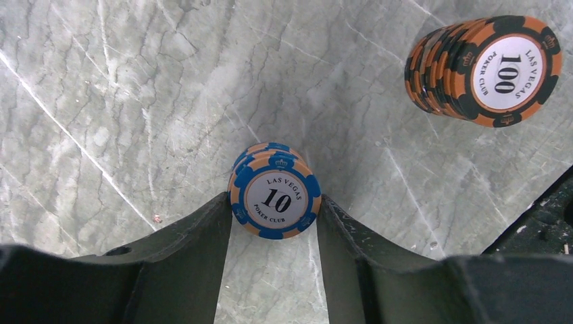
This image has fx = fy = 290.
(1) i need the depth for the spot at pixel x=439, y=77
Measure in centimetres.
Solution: 11.4 cm
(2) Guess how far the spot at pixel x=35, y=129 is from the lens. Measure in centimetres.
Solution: 14.1 cm
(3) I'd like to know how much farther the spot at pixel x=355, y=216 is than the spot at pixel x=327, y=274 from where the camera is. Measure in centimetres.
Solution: 5.1 cm
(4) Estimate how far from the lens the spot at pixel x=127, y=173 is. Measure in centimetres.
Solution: 14.8 cm
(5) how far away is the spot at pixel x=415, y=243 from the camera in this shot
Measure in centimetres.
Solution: 16.3 cm
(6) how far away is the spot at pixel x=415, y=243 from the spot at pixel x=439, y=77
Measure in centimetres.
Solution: 9.3 cm
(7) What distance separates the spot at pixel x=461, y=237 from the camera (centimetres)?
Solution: 16.2 cm
